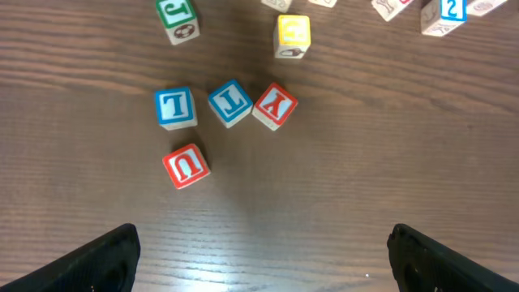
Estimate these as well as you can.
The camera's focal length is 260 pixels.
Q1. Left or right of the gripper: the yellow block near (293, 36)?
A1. right

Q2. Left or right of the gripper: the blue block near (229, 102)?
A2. left

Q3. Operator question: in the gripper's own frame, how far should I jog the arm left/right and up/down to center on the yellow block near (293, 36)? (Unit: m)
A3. right: 0.030, then up: 0.056

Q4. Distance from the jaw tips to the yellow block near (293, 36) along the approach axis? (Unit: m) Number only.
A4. 0.198

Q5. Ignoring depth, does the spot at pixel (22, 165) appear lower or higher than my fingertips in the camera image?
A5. higher

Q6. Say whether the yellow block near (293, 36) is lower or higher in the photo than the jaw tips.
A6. higher

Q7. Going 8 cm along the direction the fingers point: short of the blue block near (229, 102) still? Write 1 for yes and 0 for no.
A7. 1

